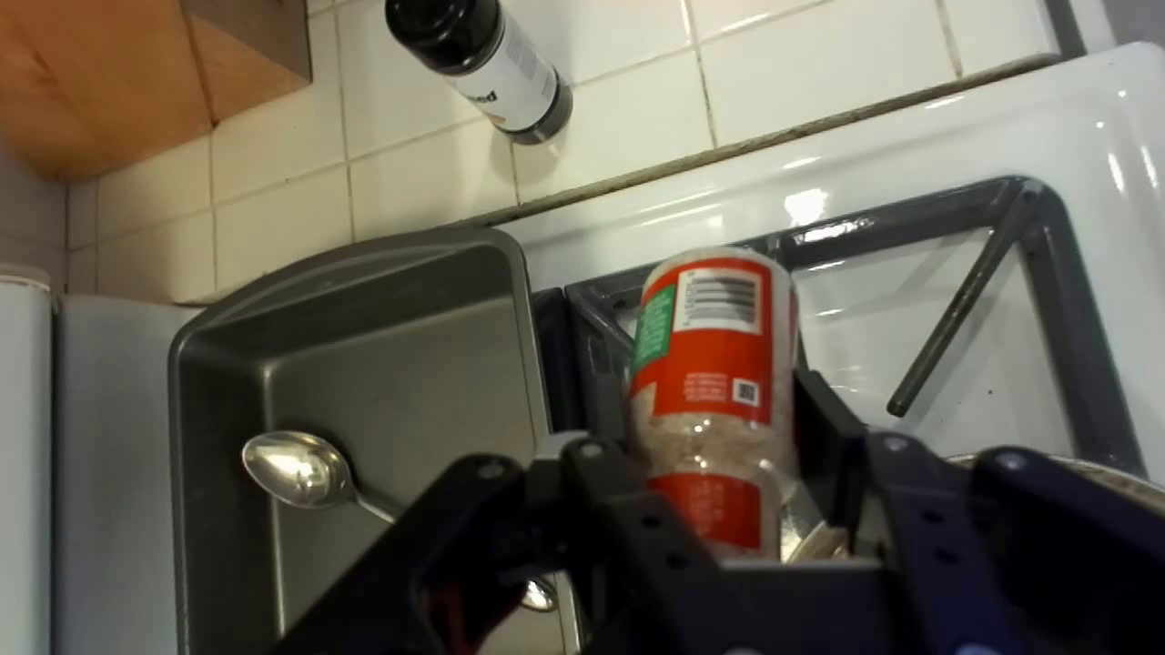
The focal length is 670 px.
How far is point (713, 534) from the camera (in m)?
0.137
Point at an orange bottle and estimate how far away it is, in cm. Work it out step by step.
Position in the image: (709, 356)
Endpoints: (631, 404), (793, 403)
Span in the image = sqrt((793 - 631)^2 + (404 - 403)^2) = 162 px
Physical span: about 3.8 cm
Depth = focal length * physical span / span in the image = 670 * 3.8 / 162 = 15.7 cm
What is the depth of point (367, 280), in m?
0.324
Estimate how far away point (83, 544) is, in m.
0.375
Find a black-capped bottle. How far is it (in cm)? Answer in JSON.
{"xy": [515, 82], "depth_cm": 31.8}
